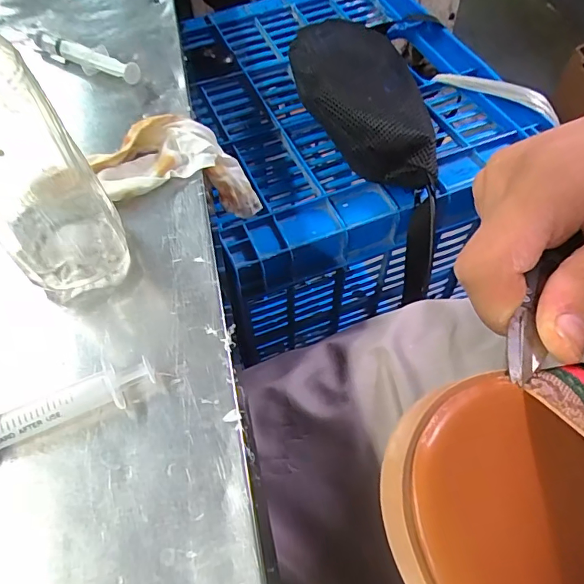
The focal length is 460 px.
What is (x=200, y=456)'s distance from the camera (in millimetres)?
230

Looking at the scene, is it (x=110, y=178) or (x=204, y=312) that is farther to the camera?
(x=110, y=178)

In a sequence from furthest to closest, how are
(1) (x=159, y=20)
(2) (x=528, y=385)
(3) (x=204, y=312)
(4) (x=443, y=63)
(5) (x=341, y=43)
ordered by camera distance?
(4) (x=443, y=63), (5) (x=341, y=43), (1) (x=159, y=20), (3) (x=204, y=312), (2) (x=528, y=385)

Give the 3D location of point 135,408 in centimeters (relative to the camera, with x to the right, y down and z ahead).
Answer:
(-8.3, 6.2, 24.6)

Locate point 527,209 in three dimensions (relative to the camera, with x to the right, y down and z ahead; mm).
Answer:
(79, -28, 155)

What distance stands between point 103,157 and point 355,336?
25.3 centimetres

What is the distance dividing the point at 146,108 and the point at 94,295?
18.0 centimetres

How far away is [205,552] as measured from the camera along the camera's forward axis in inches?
8.19

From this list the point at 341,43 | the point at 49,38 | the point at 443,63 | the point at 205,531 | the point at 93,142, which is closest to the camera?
the point at 205,531

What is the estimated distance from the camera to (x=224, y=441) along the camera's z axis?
23.3 centimetres

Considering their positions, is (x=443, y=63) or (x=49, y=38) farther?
(x=443, y=63)

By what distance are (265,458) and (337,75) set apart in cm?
38.8

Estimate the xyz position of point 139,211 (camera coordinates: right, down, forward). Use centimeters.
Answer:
(-10.7, -5.6, 32.5)

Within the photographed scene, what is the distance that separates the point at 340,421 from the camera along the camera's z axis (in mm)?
357

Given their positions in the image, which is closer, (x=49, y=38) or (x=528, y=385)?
(x=528, y=385)

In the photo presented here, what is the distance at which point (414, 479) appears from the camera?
11.0 centimetres

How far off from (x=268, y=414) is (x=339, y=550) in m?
0.116

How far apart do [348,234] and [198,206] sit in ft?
0.605

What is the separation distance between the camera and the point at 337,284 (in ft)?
1.747

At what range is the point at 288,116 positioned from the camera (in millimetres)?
546

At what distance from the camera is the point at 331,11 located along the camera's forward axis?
2.155 feet

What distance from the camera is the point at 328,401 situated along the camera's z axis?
0.370 m

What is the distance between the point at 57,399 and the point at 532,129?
52.8 cm
